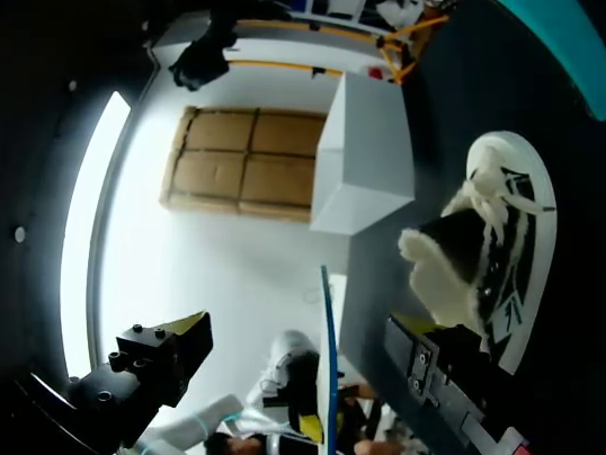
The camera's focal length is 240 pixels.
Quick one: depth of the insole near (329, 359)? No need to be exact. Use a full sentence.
The insole near (329, 359) is at a depth of 16 cm.

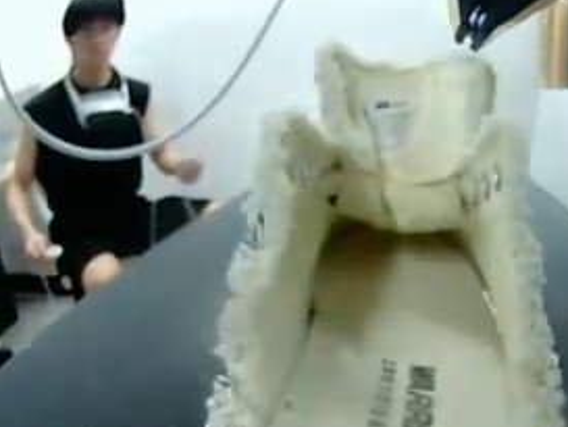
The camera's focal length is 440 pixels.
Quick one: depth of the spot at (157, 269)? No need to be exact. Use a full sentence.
The spot at (157, 269) is at a depth of 31 cm.

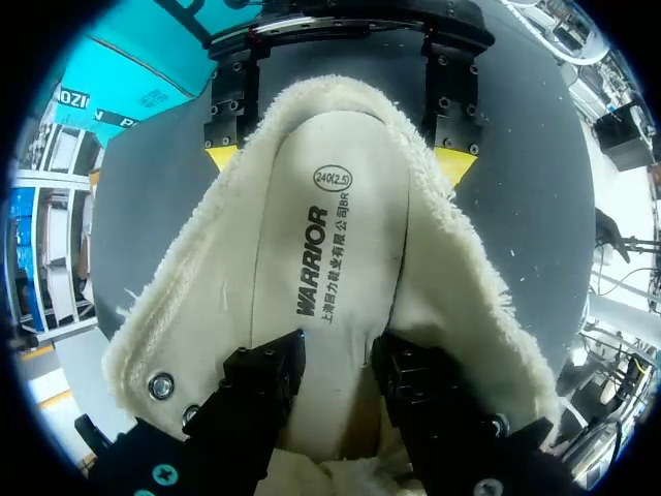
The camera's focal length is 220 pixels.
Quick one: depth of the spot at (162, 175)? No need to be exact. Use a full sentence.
The spot at (162, 175) is at a depth of 13 cm.

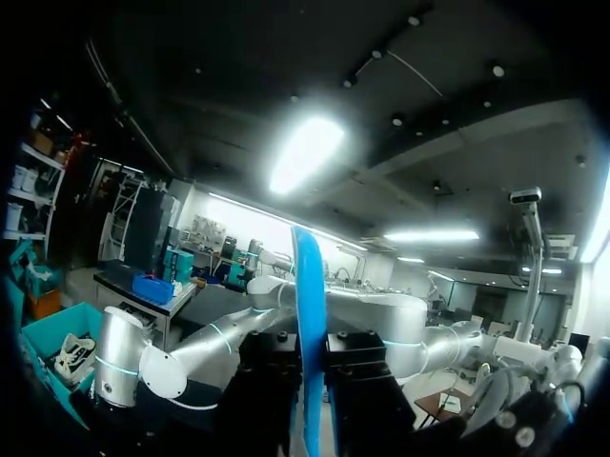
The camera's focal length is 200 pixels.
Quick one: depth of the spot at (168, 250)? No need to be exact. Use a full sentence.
The spot at (168, 250) is at a depth of 139 cm.

